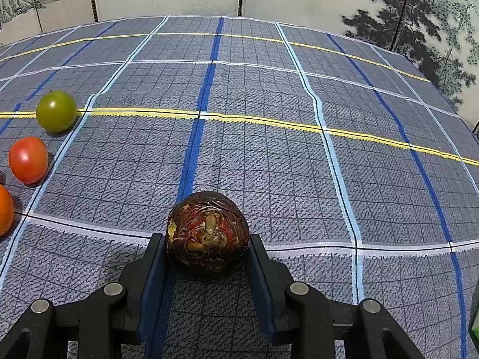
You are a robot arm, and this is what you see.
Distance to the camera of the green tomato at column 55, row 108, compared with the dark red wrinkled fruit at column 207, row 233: farther.
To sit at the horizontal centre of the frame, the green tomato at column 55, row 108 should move right.
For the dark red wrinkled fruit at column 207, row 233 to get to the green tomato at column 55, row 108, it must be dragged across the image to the left.
